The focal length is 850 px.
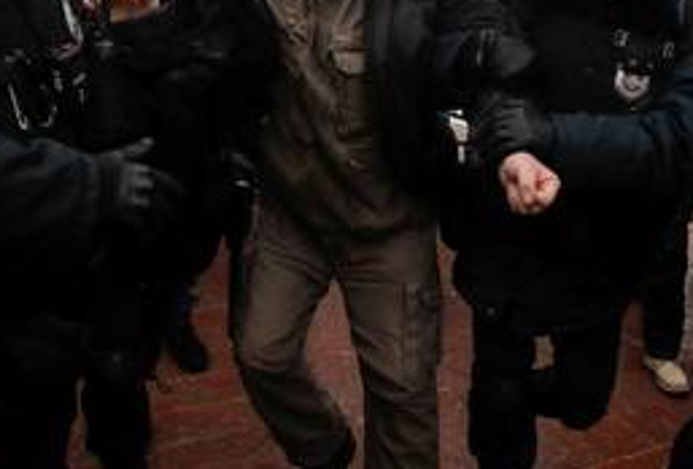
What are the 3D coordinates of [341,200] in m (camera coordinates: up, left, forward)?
(0.10, 0.01, 2.44)

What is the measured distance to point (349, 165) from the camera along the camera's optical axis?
7.84 feet

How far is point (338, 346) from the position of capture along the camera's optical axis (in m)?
4.34

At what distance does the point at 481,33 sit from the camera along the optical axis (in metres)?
2.23

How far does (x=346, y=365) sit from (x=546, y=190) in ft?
7.83

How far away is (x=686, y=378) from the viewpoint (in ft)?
12.8

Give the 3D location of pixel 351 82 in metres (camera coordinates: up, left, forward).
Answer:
(0.43, -0.02, 2.35)

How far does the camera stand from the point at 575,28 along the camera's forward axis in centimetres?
244

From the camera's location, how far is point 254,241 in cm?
265

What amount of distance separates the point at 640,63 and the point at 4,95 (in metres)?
1.69

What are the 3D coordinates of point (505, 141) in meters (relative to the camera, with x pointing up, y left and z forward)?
(0.23, -0.39, 2.05)

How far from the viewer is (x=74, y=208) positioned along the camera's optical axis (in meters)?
1.49

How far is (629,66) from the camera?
2.37m

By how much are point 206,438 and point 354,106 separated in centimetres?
174

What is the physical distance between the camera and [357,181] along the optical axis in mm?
2408

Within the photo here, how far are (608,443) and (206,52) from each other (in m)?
2.33

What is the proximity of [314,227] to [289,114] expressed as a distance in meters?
0.35
